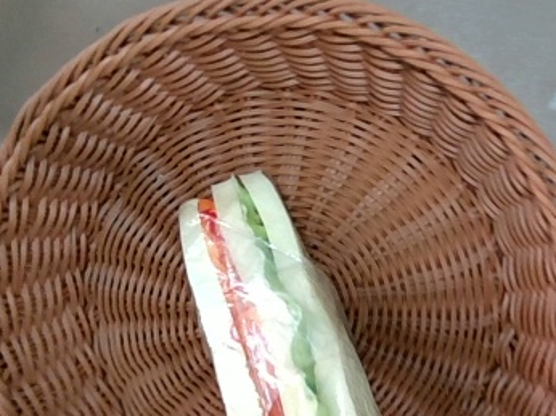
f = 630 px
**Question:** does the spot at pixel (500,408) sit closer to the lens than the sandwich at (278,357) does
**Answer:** nope

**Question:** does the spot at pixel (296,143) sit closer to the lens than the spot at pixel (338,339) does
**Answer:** nope

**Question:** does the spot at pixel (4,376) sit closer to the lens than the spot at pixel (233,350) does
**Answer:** nope

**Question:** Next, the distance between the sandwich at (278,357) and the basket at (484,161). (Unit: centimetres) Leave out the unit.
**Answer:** 12.9

